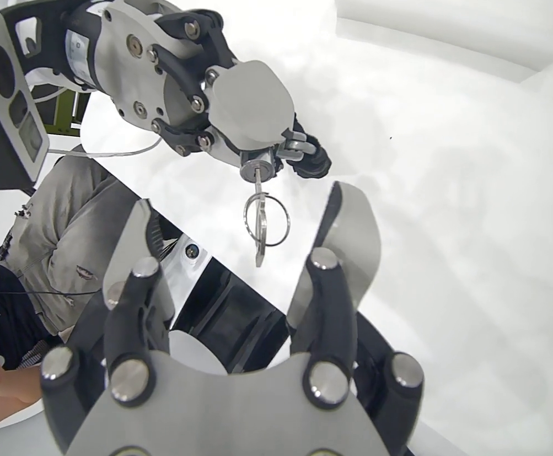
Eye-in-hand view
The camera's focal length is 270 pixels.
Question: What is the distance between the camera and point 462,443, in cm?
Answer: around 40.3 centimeters

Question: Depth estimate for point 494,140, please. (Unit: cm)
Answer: around 32.5 centimeters

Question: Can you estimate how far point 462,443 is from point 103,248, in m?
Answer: around 0.812 meters

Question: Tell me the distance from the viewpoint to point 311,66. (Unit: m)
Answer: around 0.362 meters

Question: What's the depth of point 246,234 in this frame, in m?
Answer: around 0.442 meters

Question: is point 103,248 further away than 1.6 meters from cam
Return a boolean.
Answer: false

